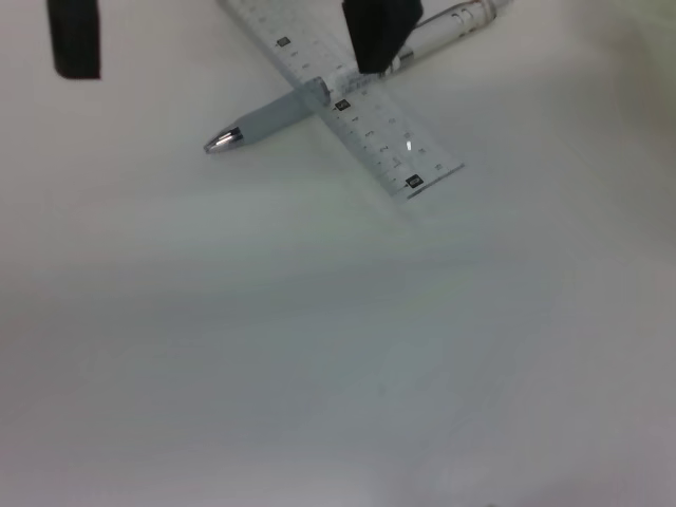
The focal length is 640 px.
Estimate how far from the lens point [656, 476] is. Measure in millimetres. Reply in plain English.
The estimated depth of point [656, 476] from the camera is 197 millimetres.
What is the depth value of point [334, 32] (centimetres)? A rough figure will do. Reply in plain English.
Point [334, 32] sits 29 centimetres from the camera.
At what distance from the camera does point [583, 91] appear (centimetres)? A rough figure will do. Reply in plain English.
The z-distance from the camera to point [583, 91] is 26 centimetres.
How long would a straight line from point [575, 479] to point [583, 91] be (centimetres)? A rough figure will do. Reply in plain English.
Point [583, 91] lies at a distance from point [575, 479] of about 15 centimetres.
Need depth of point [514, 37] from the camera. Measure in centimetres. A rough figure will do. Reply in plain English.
Point [514, 37] lies at roughly 28 centimetres from the camera.
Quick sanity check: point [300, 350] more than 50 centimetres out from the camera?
no
